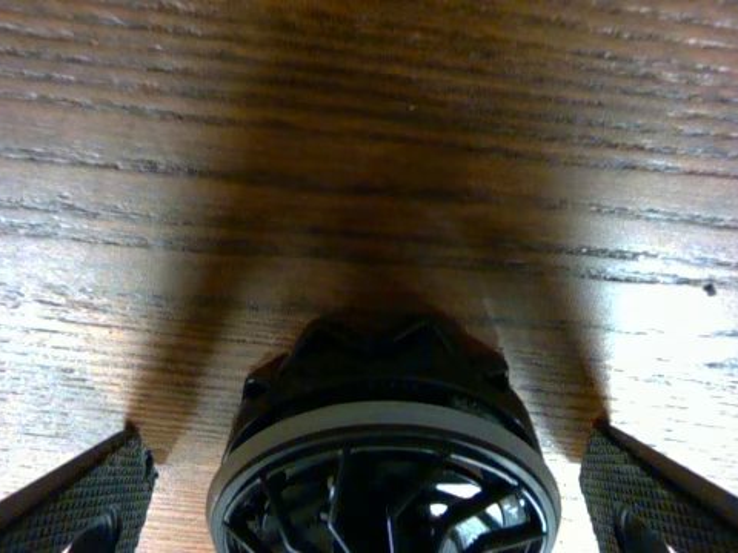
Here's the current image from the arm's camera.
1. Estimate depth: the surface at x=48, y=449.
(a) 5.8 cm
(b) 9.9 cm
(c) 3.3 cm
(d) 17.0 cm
b
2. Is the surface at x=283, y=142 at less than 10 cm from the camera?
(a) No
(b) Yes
b
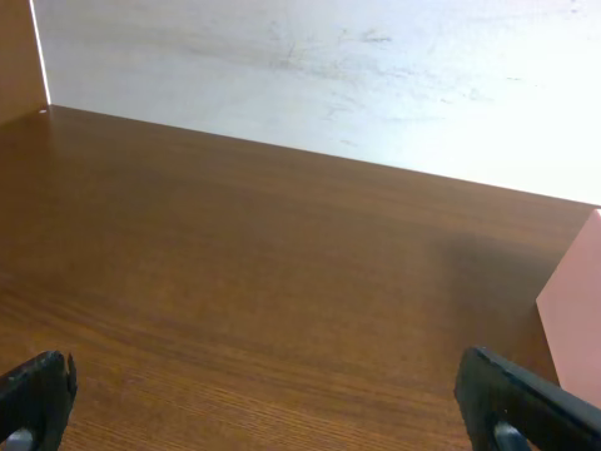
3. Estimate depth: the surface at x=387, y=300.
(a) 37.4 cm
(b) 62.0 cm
a
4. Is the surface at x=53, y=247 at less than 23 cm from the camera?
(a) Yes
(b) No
b
